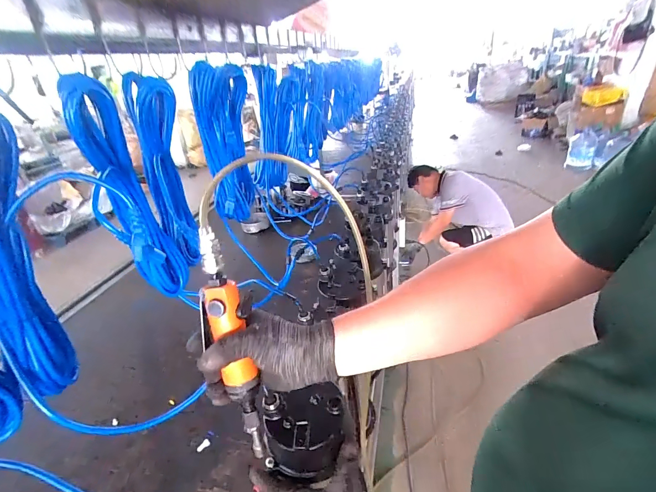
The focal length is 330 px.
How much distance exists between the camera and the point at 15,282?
0.387 meters

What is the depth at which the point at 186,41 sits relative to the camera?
0.756 metres

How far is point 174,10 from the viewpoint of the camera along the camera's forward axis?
68.9 cm

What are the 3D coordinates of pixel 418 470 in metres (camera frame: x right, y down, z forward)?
(0.363, 0.898, 1.336)

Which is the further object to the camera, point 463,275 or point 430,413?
point 430,413

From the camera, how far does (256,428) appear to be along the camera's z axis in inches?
15.93

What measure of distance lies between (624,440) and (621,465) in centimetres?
1.6

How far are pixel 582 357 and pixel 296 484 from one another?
0.356 m

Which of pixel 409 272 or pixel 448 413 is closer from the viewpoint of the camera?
pixel 448 413

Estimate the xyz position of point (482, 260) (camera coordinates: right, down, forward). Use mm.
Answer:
(178, 16, 387)

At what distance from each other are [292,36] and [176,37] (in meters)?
0.763

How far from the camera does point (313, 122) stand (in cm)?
137.3

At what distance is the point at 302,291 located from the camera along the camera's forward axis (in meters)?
1.114

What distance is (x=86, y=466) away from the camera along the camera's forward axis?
0.646m

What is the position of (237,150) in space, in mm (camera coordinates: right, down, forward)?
(-226, -239, 834)

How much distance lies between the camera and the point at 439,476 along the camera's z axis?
132.4cm

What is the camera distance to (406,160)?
2462 millimetres

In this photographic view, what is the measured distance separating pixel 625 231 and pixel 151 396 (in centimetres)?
93.9

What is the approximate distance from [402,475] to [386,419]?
0.672 feet

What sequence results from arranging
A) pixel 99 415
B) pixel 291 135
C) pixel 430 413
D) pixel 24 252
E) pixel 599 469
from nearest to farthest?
pixel 599 469
pixel 24 252
pixel 99 415
pixel 291 135
pixel 430 413

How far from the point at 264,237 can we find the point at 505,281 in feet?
4.499

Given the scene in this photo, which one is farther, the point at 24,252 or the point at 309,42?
the point at 309,42

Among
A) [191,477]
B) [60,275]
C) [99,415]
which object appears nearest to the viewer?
[191,477]
